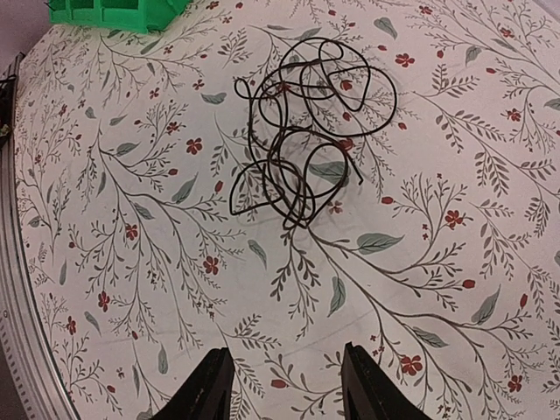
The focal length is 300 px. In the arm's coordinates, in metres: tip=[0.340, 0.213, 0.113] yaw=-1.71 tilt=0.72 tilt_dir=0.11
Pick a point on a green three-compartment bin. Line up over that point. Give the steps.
Green three-compartment bin: at (143, 17)
Spot straight below the gripper: (318, 321)
Offset right in the picture ≈ -0.168 m
Offset up in the picture ≈ 0.307 m
Picture right, in the arm's axes = (cos(yaw), sin(yaw)) = (cos(-1.71), sin(-1.71)) = (-0.139, -0.990)
Picture up, in the arm's axes = (-sin(yaw), cos(yaw)) = (0.990, -0.139)
Move = offset right × picture right + offset up × picture up = -0.168 × (-0.139, -0.990) + 0.307 × (0.990, -0.139) = (0.327, 0.124) m
Target = tip + move = (0.340, 0.213) + (0.327, 0.124) = (0.667, 0.337) m
Length of the move = √(0.327² + 0.124²) = 0.350 m
Lined up before the move (within 0.02 m)? 0.350 ≥ 0.02, so no
